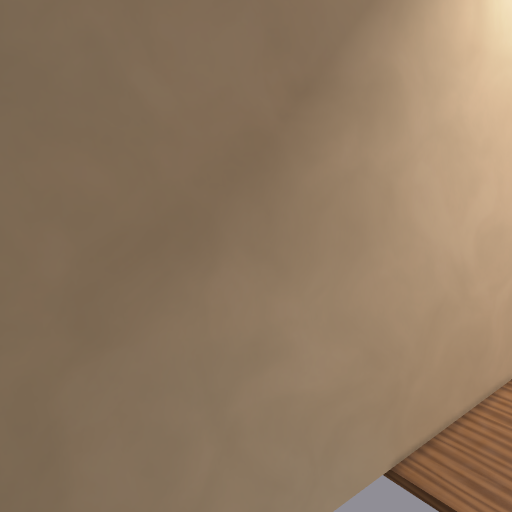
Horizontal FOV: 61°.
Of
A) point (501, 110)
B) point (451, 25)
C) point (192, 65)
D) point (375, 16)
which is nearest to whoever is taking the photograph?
point (192, 65)

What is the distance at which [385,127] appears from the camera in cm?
145.8

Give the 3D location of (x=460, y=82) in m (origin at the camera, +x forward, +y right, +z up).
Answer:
(1.655, 0.777, 0.660)

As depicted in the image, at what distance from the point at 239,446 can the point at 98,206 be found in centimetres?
77.8

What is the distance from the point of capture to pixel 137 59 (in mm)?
999

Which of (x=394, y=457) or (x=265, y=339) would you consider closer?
(x=265, y=339)

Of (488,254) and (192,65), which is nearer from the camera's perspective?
(192,65)

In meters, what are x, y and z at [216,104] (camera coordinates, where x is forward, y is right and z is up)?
(1.117, -0.101, 0.389)

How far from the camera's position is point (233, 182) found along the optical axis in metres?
1.164

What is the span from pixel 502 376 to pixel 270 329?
138.3 centimetres

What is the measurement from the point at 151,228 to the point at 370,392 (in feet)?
3.233

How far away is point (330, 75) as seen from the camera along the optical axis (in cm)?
131.0

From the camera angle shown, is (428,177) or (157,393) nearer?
(157,393)

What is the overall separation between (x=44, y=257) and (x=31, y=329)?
6.16 inches

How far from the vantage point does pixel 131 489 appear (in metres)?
1.088

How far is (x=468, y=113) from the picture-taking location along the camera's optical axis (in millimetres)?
1700

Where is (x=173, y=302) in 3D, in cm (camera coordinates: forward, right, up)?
(110.3, -20.9, -11.8)

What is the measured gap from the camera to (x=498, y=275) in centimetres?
192.9

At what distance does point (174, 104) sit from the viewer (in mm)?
1056

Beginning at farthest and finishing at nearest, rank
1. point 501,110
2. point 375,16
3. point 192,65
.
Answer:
point 501,110 → point 375,16 → point 192,65

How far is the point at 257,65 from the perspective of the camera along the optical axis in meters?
1.171

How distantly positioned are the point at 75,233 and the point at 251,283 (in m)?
0.484

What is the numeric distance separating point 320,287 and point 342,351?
247mm
